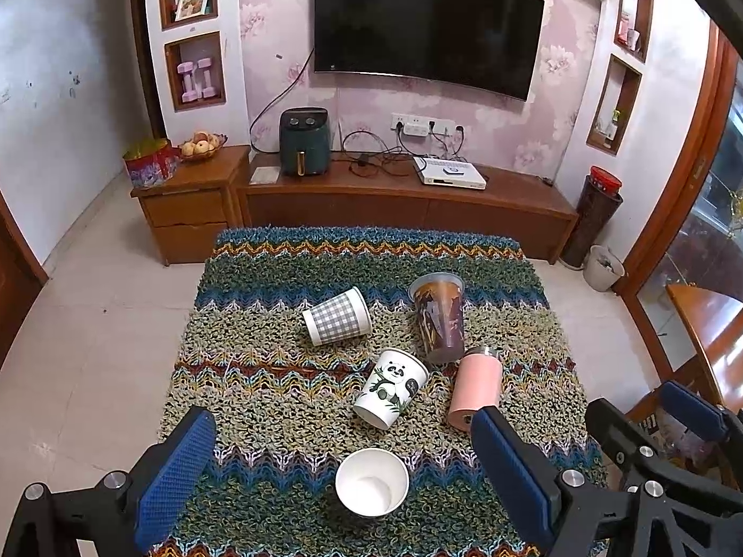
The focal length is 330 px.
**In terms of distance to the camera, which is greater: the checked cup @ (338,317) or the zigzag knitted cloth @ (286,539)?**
checked cup

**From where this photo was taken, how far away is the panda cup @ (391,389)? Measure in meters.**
0.379

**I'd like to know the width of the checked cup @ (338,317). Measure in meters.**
0.061

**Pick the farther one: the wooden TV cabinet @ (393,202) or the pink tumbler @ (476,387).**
wooden TV cabinet

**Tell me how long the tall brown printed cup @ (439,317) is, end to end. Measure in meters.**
0.132

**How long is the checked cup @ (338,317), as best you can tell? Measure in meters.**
0.086

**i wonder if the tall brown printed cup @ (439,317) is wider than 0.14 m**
No

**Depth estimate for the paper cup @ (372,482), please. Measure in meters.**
0.307

